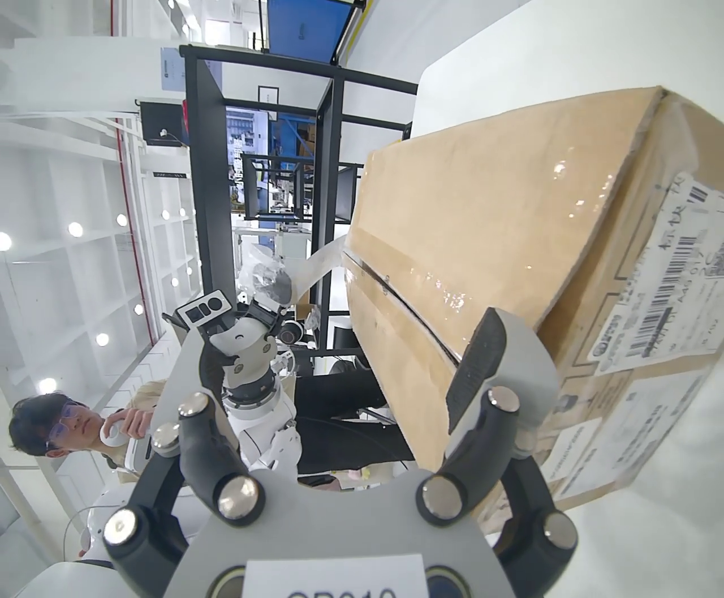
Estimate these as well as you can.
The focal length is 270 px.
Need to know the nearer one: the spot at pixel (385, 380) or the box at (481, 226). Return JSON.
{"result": "box at (481, 226)"}

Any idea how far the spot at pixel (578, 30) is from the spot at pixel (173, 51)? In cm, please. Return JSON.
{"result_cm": 401.6}

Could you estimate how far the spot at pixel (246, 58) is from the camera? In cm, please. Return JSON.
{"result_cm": 57.5}

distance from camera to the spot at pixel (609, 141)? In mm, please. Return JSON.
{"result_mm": 82}

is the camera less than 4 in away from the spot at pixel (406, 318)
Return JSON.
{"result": false}

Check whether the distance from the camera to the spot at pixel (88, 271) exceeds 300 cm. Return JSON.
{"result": true}

